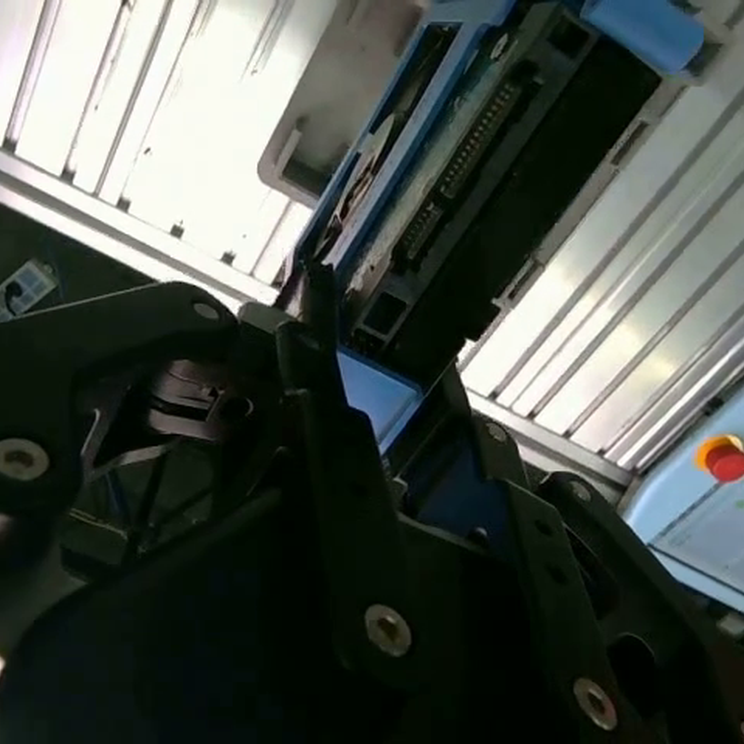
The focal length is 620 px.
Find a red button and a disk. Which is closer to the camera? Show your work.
Red button: pixel (723, 459), depth ~ 45.7 cm
Disk: pixel (502, 140), depth ~ 10.8 cm
Comparison: 10.8 < 45.7
Closer: disk
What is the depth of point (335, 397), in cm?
10.1
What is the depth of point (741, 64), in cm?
36.9
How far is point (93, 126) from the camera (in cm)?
38.6
